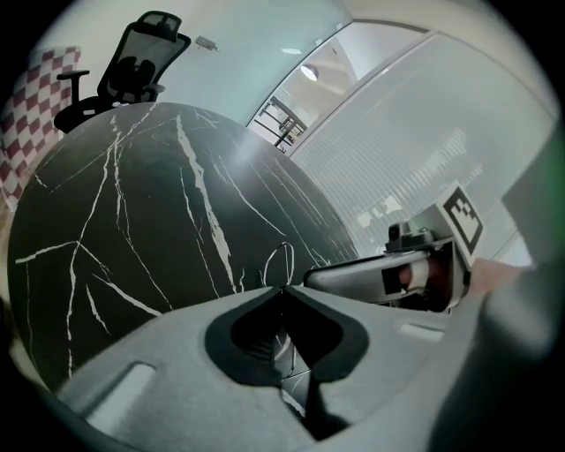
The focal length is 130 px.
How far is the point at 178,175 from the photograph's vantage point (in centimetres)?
14.6

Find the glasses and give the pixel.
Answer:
(279, 262)

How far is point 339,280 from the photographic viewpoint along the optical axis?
0.099 meters

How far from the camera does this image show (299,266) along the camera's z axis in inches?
8.19

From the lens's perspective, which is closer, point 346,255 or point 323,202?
point 346,255

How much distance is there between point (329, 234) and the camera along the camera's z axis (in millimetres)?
377

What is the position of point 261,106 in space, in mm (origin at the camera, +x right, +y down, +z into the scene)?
(-229, -1341, 1237)

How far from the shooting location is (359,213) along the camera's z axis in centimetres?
57.3

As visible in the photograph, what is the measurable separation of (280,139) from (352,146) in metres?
1.686

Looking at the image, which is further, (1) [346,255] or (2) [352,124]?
(2) [352,124]

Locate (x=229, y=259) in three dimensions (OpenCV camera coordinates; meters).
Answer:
(-0.056, 0.040, 0.137)

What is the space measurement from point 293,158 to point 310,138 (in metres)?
0.172

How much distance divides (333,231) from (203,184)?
37.8 cm

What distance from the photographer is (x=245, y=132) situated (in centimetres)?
42.0

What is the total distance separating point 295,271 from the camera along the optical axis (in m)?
0.194

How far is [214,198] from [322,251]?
0.241 meters

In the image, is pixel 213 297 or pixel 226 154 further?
pixel 226 154

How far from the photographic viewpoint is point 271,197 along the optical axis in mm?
273
